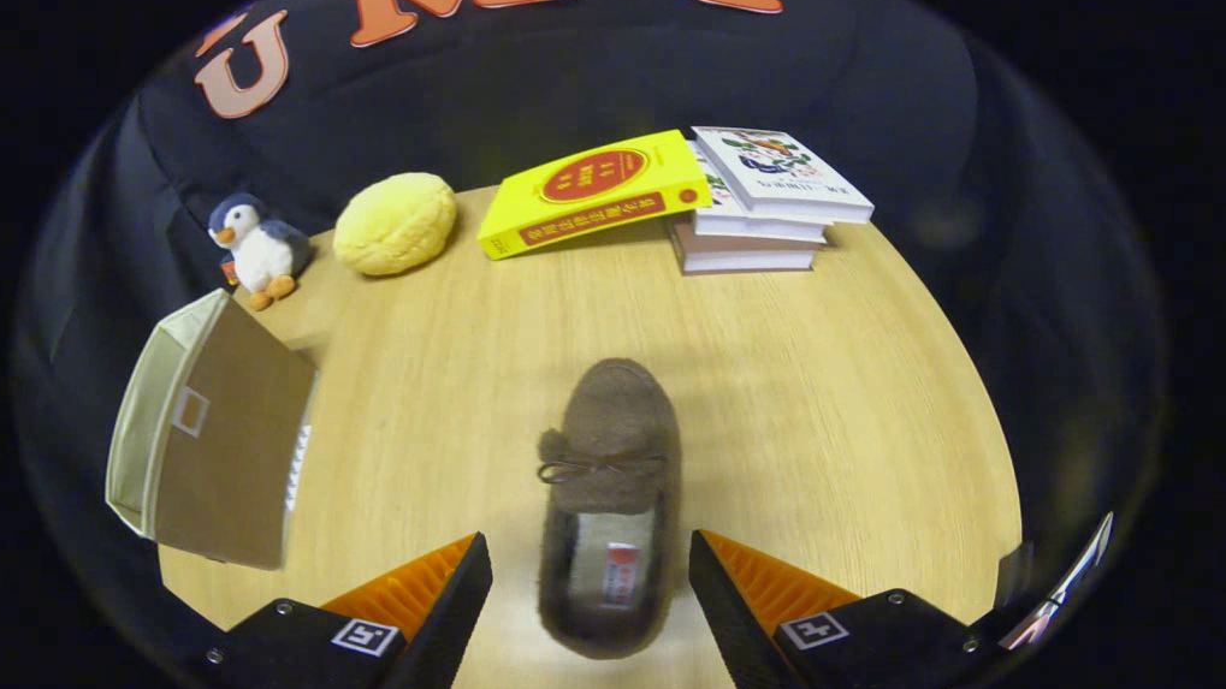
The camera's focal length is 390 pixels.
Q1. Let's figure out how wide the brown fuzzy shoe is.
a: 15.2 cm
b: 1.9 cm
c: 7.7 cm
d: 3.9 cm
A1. c

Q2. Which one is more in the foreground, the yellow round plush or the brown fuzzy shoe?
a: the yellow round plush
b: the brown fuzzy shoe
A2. b

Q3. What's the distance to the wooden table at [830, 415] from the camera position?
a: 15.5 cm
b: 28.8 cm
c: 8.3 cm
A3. b

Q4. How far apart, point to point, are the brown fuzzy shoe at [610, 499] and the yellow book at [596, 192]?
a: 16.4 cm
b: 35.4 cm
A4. b

